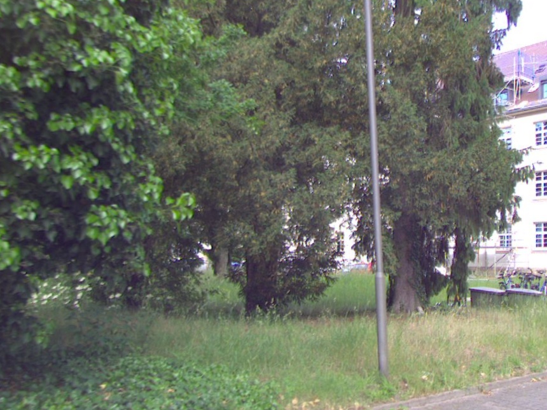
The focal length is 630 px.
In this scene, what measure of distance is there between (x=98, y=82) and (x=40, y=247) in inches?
47.4

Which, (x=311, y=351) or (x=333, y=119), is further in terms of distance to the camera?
(x=333, y=119)

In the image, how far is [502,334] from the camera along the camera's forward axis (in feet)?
29.1

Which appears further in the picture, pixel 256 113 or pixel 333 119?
pixel 333 119

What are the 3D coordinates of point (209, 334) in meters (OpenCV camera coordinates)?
(-0.80, 1.58, 7.96)

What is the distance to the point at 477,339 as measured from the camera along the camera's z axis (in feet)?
30.1

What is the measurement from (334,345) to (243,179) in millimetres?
3321

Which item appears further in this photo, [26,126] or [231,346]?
[231,346]

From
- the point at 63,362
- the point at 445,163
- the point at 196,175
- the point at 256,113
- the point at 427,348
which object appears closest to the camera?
the point at 63,362

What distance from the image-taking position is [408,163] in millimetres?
11402

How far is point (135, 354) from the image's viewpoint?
277 inches

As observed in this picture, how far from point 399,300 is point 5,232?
460 inches

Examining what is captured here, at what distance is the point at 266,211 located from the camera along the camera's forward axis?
11183 mm

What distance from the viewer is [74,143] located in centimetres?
458

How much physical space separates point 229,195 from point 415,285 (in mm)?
6240

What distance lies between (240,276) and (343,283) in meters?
9.05

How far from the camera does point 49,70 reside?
405cm

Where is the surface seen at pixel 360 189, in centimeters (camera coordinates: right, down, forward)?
(154, -25, 1107)

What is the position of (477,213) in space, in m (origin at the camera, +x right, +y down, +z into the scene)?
(4.19, 0.18, 12.68)

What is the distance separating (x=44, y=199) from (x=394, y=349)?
4543 millimetres

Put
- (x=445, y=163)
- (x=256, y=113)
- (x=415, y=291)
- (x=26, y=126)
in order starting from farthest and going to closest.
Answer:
1. (x=415, y=291)
2. (x=445, y=163)
3. (x=256, y=113)
4. (x=26, y=126)

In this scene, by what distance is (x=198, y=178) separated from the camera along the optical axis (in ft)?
39.2

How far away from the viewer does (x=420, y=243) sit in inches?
649
